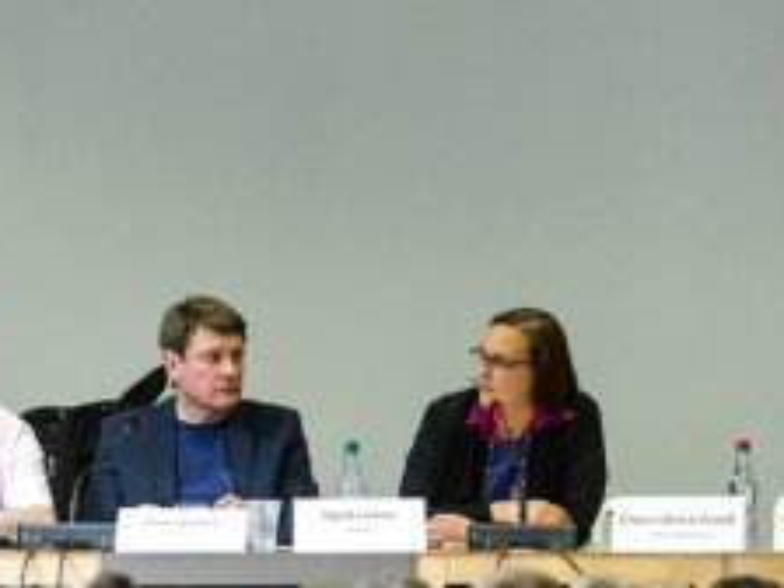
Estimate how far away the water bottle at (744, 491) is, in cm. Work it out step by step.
Opposite edges: (736, 436), (750, 547)
Physical span ≈ 25.0 cm
Apparent span = sqrt((750 - 736)^2 + (547 - 436)^2) = 112 px
Focal length ≈ 5550 px
Distance from the camera = focal length * physical span / apparent span = 5550 * 25.0 / 112 = 1238.8 cm
